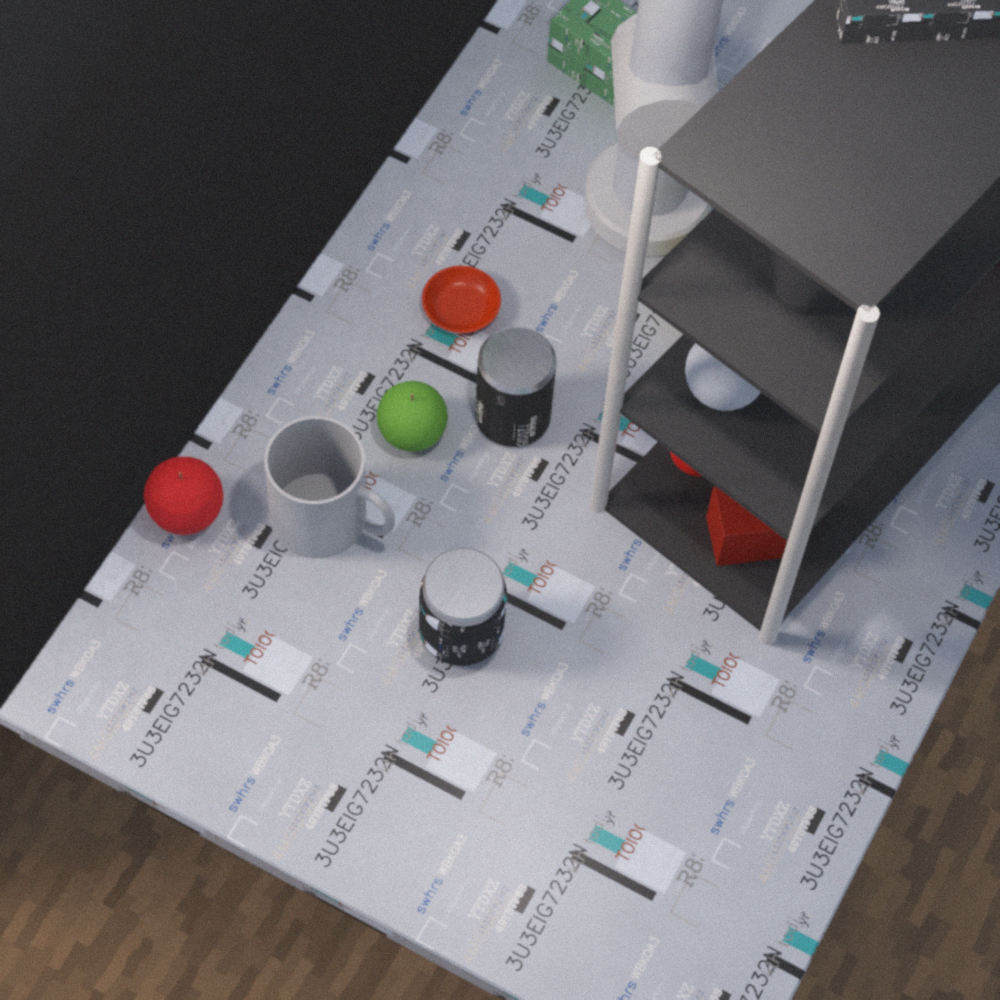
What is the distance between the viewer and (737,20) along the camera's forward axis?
2.673m

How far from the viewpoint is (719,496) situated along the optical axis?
91.46 inches

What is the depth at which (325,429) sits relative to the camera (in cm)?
231.6

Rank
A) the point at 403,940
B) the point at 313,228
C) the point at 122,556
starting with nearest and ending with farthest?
1. the point at 403,940
2. the point at 122,556
3. the point at 313,228

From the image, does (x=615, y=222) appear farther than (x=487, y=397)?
Yes

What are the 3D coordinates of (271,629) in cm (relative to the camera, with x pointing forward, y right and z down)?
(232.1, -21.2, 12.0)

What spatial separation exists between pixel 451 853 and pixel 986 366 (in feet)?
2.400

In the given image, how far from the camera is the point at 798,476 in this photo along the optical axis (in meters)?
2.194

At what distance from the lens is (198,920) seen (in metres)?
3.033

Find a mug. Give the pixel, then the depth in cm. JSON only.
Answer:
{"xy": [319, 474], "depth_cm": 239.4}

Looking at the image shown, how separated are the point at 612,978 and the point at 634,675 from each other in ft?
0.948

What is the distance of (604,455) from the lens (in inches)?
90.18

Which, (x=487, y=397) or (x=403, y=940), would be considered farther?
(x=487, y=397)

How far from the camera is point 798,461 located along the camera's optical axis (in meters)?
2.201

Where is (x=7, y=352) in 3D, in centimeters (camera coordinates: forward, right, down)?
(266.8, -52.5, -15.7)

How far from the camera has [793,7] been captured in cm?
268.4

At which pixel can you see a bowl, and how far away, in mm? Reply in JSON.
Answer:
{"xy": [461, 299], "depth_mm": 2492}

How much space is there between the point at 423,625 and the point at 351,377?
301mm

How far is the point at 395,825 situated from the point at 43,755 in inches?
39.74
